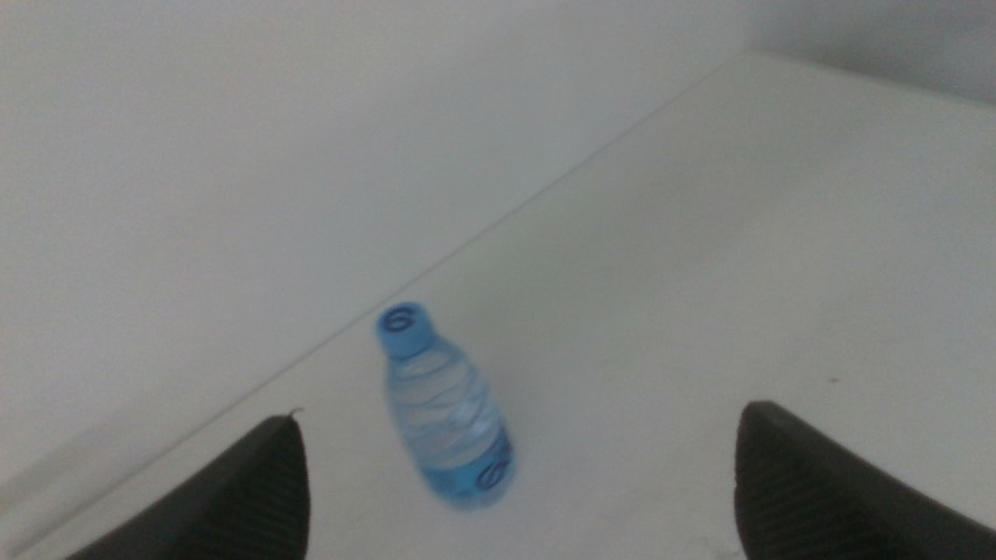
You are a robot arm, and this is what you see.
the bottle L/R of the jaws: left
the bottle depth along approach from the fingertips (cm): 25.1
